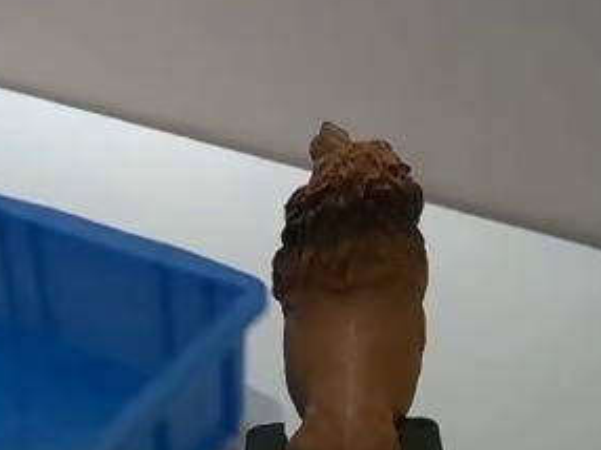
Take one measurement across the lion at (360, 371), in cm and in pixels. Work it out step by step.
Physical size: about 2.7 cm
Edges: (286, 371), (419, 371)
Size in the image = 419 - 286 = 133 px
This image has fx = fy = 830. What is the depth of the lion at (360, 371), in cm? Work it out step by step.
Depth = focal length * physical size / size in the image = 830 * 2.7 / 133 = 16.8 cm
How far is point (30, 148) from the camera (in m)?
0.60
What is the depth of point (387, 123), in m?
0.56
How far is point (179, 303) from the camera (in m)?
0.37
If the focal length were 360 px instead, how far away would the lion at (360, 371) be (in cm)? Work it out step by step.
Depth = focal length * physical size / size in the image = 360 * 2.7 / 133 = 7.3 cm
